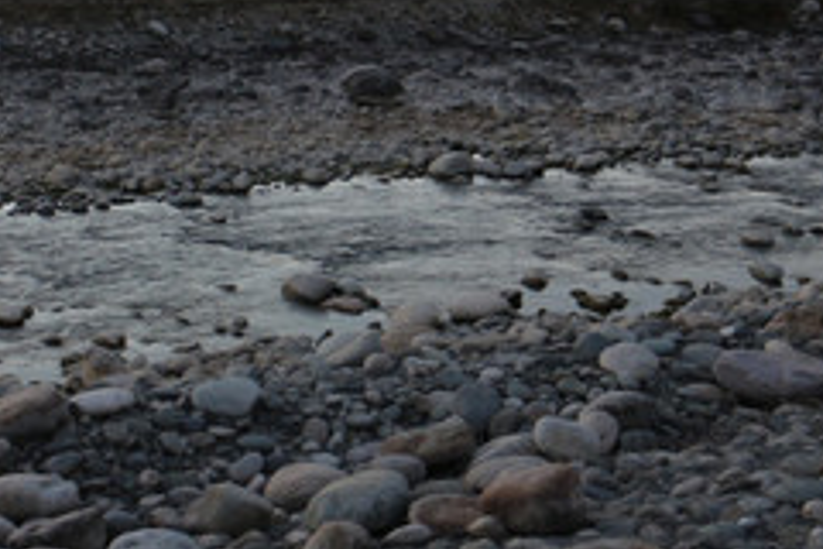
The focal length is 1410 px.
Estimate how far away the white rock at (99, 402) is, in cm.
682.8
